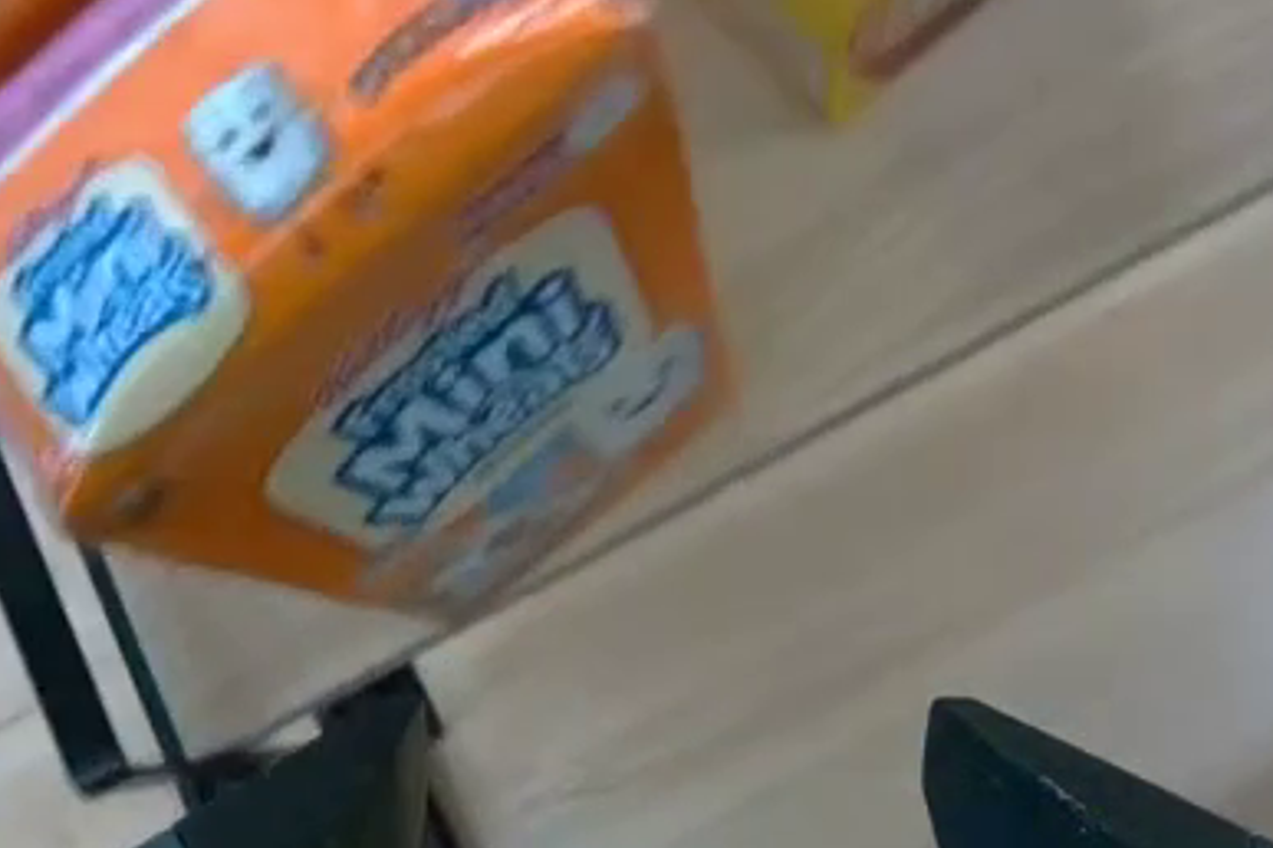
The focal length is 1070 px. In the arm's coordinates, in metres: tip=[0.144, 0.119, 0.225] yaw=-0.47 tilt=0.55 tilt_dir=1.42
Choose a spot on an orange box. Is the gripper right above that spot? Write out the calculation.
Orange box: at (291, 254)
Spot straight below the gripper: (770, 750)
Gap right in the image ≈ -0.031 m
Gap up in the image ≈ 0.044 m
Image right, in the arm's axes = (cos(yaw), sin(yaw)) = (cos(-0.47), sin(-0.47)) = (0.892, -0.453)
Image up, in the arm's axes = (-sin(yaw), cos(yaw)) = (0.453, 0.892)
Move = gap right * image right + gap up * image up = -0.031 * (0.892, -0.453) + 0.044 * (0.453, 0.892) = (-0.008, 0.053) m
New position = tip + move = (0.144, 0.119) + (-0.008, 0.053) = (0.136, 0.172) m
Length of the move = sqrt((-0.008)^2 + 0.053^2) = 0.054 m
Lined up (within 0.02 m)? 0.054 >= 0.02, so no
